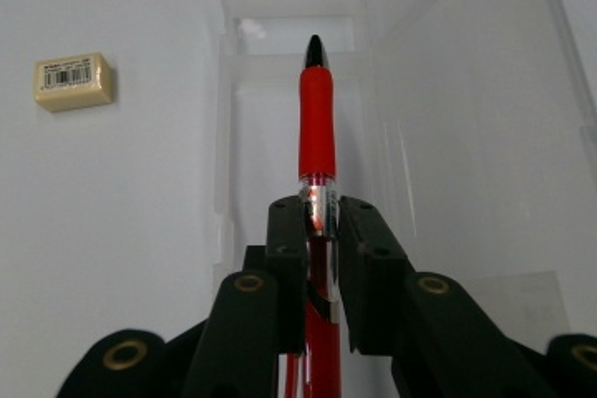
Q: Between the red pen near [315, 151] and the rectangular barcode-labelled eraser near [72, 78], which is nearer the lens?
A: The red pen.
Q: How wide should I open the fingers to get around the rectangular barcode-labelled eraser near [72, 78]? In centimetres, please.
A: 2.5 centimetres.
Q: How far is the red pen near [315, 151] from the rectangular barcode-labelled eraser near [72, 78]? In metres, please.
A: 0.143 metres.
